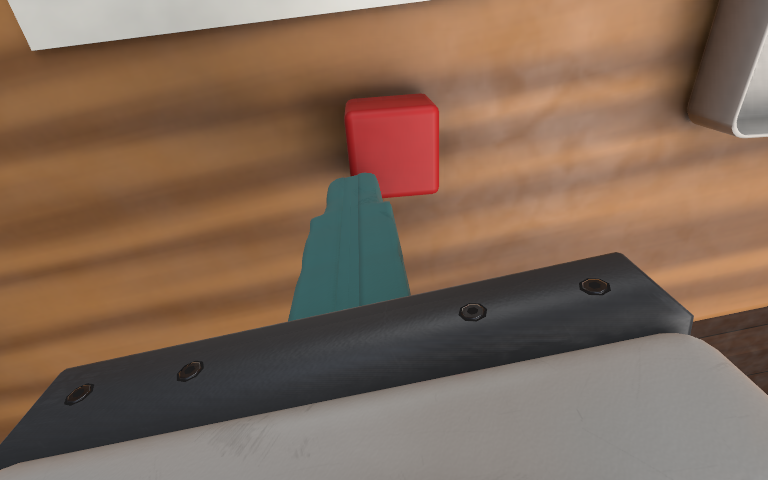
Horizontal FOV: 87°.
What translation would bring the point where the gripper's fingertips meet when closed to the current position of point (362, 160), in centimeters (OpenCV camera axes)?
(0.2, -1.9, 0.7)

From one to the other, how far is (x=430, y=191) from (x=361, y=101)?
0.06m

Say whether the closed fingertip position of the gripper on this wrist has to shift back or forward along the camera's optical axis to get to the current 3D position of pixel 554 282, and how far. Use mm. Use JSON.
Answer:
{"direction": "back", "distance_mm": 113}

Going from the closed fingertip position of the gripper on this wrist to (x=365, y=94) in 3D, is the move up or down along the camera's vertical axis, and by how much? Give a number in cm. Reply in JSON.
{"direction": "up", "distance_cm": 5.9}

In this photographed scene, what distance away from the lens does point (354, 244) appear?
0.403 feet

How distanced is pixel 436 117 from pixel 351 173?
4.8 cm

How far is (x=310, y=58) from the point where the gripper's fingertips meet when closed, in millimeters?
80

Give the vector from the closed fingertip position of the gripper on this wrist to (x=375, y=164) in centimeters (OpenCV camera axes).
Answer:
(0.8, -1.8, 0.9)

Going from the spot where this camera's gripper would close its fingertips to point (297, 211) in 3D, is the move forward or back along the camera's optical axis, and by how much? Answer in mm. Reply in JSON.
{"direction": "forward", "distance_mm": 59}

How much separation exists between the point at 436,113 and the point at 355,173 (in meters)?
0.05

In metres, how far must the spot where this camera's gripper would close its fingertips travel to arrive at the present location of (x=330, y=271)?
0.08

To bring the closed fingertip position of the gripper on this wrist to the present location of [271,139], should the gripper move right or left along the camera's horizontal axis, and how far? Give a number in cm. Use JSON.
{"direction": "left", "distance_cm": 5.0}

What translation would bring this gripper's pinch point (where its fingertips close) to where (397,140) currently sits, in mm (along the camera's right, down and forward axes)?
(18, -28, 4)

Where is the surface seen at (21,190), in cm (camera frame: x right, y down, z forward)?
(-20.2, -2.8, 22.6)

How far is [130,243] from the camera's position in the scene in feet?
0.81

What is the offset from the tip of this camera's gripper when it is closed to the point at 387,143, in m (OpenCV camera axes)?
(0.014, -0.027, 0.004)

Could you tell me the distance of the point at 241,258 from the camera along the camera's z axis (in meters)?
0.26

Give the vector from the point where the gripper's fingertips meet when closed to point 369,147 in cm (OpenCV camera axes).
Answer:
(0.5, -2.5, 0.4)

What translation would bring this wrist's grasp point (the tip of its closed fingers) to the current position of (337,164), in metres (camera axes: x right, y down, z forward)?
(-0.015, -0.025, 0.046)

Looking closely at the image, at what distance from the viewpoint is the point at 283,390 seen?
6.3cm
